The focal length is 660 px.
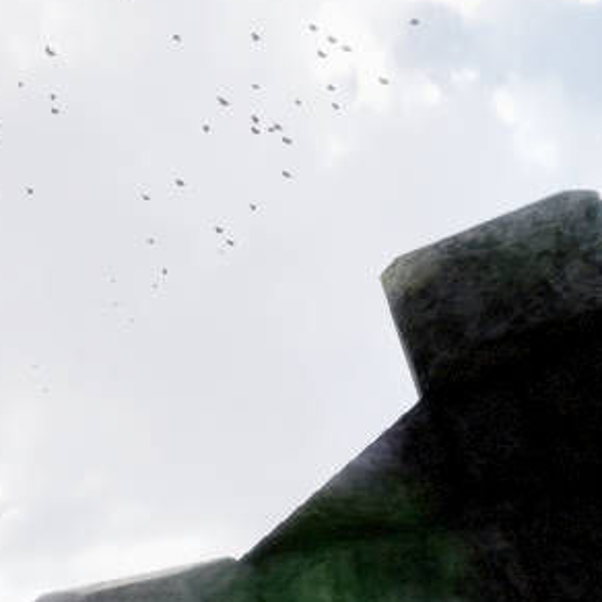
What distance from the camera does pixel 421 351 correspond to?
5.93 ft

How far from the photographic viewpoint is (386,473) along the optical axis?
1.66m

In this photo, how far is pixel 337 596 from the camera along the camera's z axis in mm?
1517

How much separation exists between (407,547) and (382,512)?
0.36 feet

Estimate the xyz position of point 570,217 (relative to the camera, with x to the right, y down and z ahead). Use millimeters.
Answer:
(776, -235, 1846)

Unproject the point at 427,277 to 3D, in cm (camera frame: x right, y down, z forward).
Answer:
(37, -6, 189)

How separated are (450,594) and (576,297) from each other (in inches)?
33.1

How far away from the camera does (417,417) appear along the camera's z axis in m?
1.72

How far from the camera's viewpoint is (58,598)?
173cm

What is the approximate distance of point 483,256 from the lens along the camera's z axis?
1868 mm

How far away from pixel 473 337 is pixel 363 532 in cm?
59

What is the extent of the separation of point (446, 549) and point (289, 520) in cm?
41

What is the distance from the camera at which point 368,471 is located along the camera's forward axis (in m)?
1.68

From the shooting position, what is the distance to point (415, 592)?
4.79 feet

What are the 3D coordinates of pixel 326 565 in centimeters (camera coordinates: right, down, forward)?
(7, 65, 157)

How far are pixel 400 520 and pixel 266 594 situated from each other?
1.23 feet

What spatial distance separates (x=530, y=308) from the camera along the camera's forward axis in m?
1.75

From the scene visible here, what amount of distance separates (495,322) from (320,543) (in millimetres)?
744
